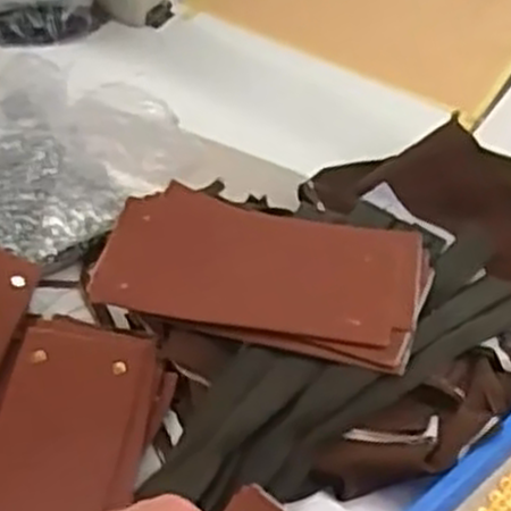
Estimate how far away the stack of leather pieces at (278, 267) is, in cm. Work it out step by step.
Opposite edges: (105, 241), (420, 307)
Actual size ≈ 28.2 cm
Apparent size = sqrt((420 - 105)^2 + (307 - 241)^2) = 322 px
Focal length ≈ 910 px
Distance = focal length * actual size / apparent size = 910 * 28.2 / 322 = 79.7 cm
